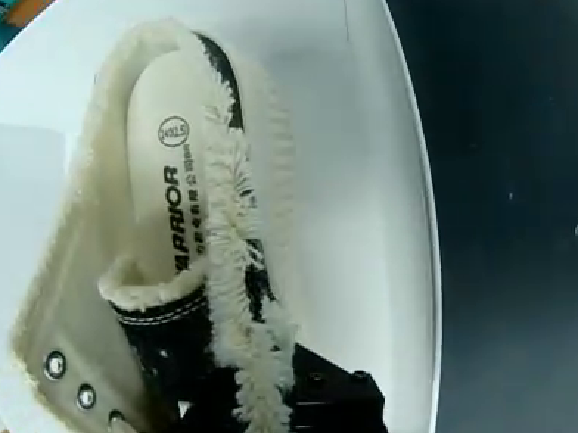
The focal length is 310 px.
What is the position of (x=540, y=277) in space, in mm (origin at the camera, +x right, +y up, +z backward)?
(195, -43, -179)

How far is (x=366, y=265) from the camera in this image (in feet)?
0.677

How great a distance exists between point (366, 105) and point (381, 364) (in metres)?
0.187

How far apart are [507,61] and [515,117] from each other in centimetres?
4.8

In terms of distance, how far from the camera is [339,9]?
0.663 ft

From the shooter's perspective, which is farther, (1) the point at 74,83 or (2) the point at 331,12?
(1) the point at 74,83

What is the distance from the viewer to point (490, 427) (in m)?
0.187

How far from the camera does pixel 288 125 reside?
210 mm

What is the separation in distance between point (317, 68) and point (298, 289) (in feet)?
0.521

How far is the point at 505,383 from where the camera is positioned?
185mm

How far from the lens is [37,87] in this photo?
0.836 ft

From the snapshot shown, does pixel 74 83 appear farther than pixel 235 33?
Yes

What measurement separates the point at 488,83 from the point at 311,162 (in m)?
0.151

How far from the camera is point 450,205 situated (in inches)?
7.63

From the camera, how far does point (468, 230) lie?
192mm

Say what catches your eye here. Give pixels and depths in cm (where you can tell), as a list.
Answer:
- white box wall (373, 170): 20.3 cm
- shoe (168, 243)
- worktop (537, 139): 17.6 cm
- cream insole (168, 175)

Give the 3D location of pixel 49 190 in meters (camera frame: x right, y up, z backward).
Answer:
(-0.232, 0.029, -0.237)
